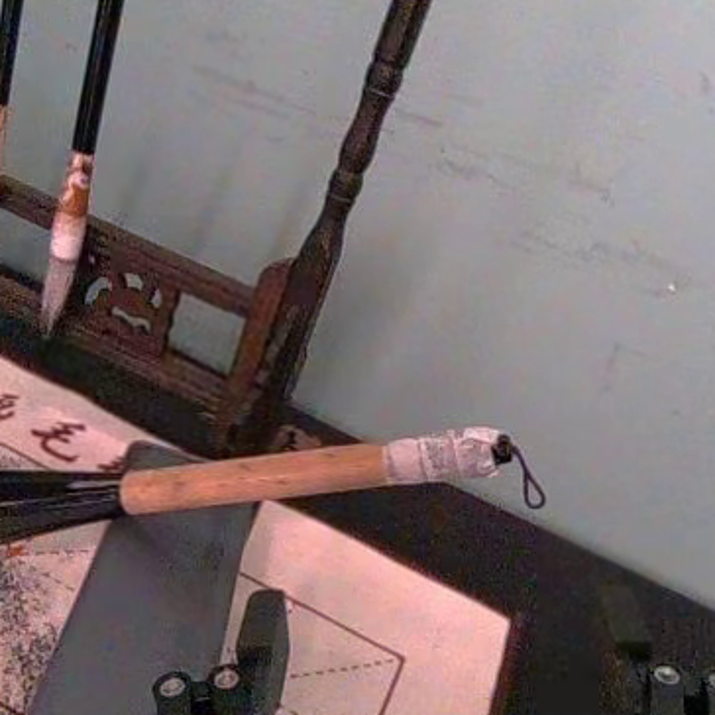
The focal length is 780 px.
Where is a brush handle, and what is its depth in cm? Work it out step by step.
Location: (456, 454)
Edges: (121, 492), (494, 450)
Span in the image = sqrt((494 - 121)^2 + (492 - 450)^2) = 375 px
Physical span: about 11.2 cm
Depth = focal length * physical span / span in the image = 780 * 11.2 / 375 = 23.3 cm
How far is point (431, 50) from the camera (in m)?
0.375
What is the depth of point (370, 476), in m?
0.223
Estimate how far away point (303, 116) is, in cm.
40.5
